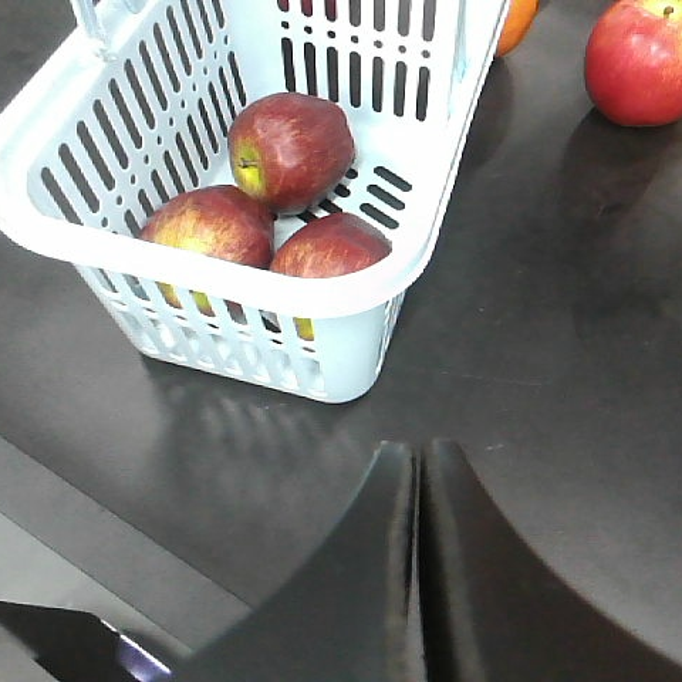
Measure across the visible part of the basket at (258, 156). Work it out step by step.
True span ≈ 19.7 cm
Opposite edges: (25, 85), (442, 213)
Span in the image = √((442 − 25)² + (213 − 85)²) = 436 px
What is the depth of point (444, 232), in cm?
47.8
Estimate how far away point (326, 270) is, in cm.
36.7
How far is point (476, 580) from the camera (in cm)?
7.7
